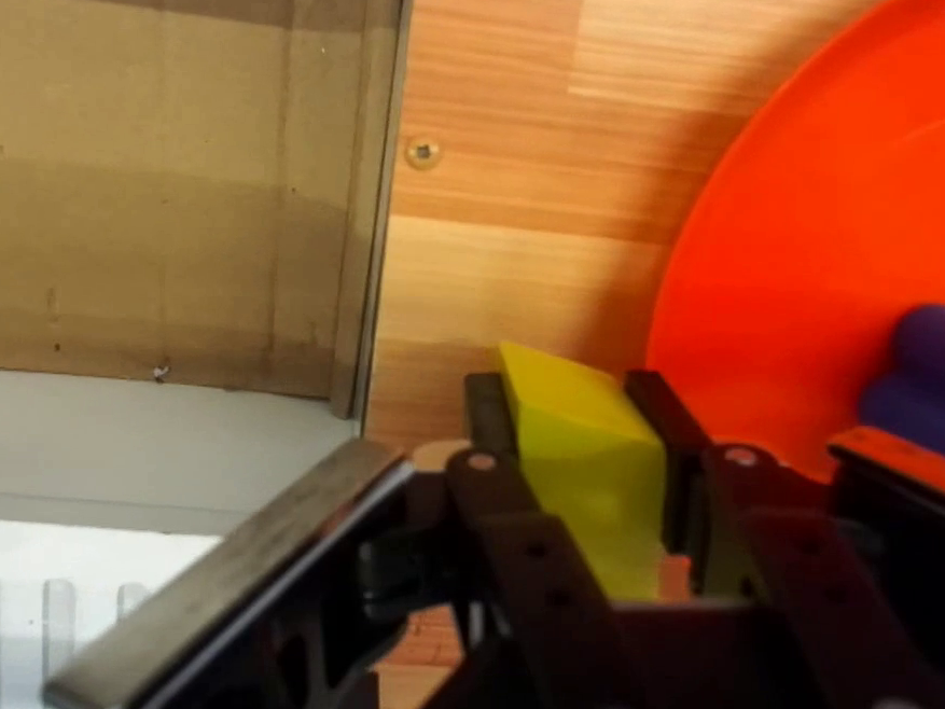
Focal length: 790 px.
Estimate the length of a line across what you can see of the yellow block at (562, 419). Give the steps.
Real span ≈ 5.7 cm
Opposite edges: (509, 343), (660, 558)
Span in the image = √((660 - 509)² + (558 - 343)²) = 263 px
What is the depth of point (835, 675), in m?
0.075
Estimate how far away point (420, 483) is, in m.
0.130
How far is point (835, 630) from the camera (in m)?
0.083
